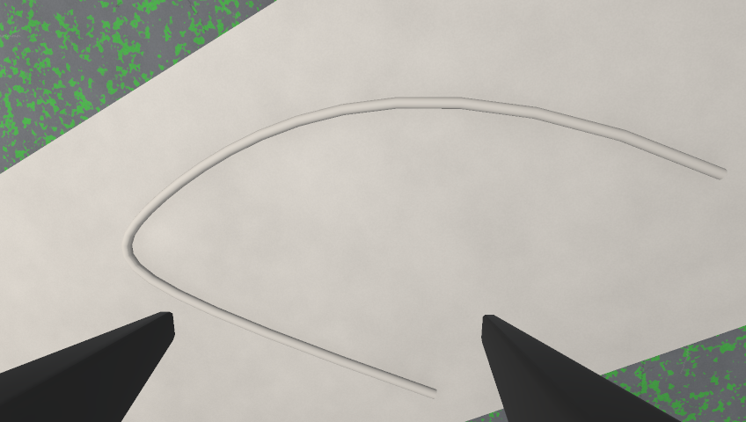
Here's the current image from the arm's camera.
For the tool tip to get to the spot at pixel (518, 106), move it 3 inches to the right, 2 inches up and 5 inches forward.
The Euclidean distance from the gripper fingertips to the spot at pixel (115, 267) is 8 inches.
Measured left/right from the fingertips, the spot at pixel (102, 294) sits 6 inches to the left.
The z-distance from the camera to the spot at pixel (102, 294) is 10 inches.
